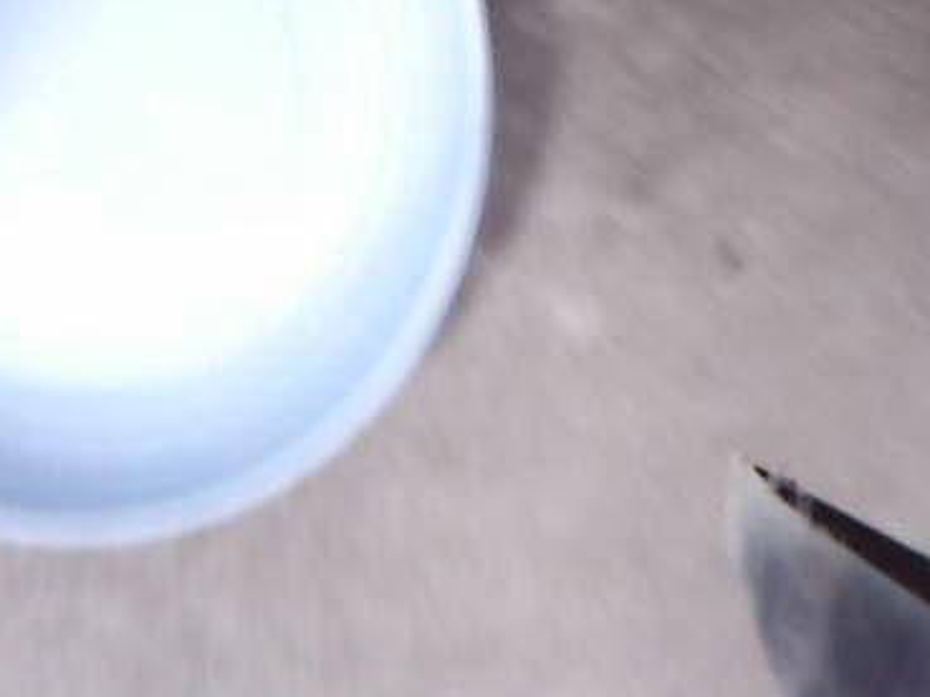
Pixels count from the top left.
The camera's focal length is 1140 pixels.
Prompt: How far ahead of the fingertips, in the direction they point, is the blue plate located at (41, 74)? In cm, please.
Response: 14.9 centimetres forward.

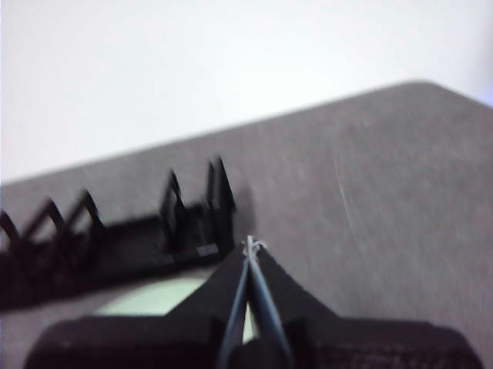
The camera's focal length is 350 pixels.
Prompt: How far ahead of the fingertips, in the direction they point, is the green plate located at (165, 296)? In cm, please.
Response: 18.2 centimetres forward.

